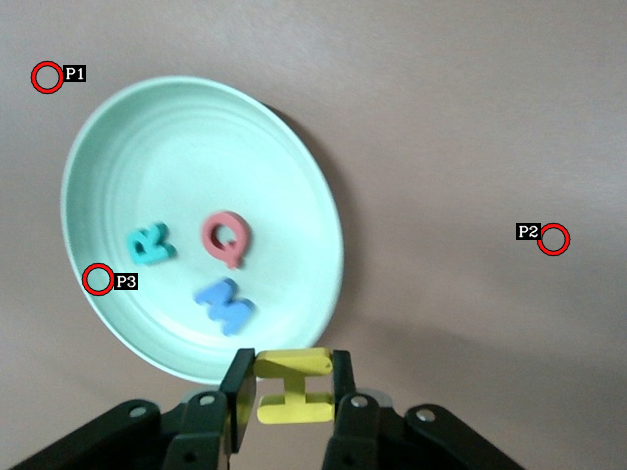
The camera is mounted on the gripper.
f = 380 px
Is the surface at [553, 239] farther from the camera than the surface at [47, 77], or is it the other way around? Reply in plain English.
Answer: Seen from the camera, of the surface at [553, 239] and the surface at [47, 77] the further one is the surface at [47, 77].
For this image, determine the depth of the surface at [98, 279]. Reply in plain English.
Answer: The surface at [98, 279] appears at a camera distance of 27.9 cm.
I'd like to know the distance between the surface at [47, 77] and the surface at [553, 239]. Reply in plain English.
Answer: The direct distance between the surface at [47, 77] and the surface at [553, 239] works out to 34.9 cm.
